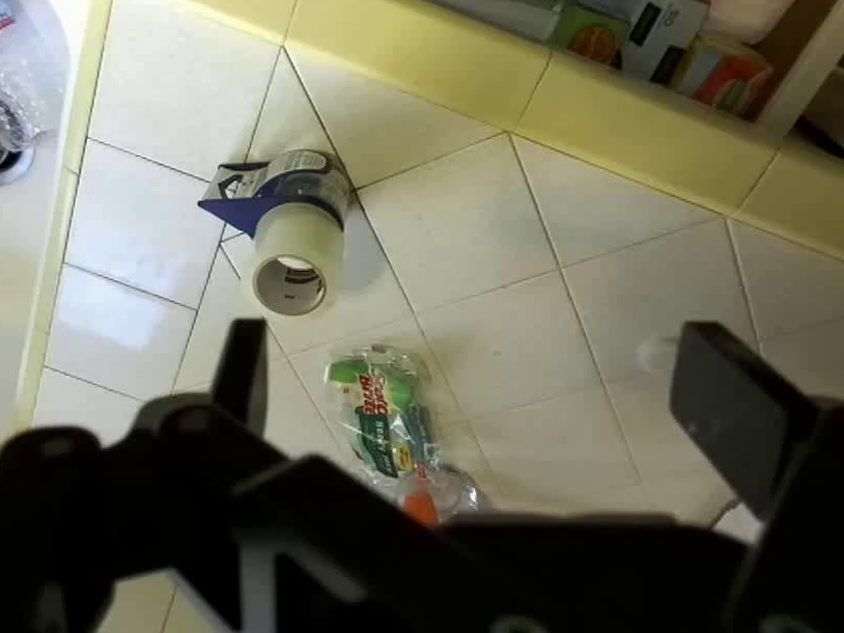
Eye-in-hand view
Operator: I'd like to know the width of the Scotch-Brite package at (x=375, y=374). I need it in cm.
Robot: 6.9cm
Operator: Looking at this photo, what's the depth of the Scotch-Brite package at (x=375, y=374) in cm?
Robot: 56.8cm
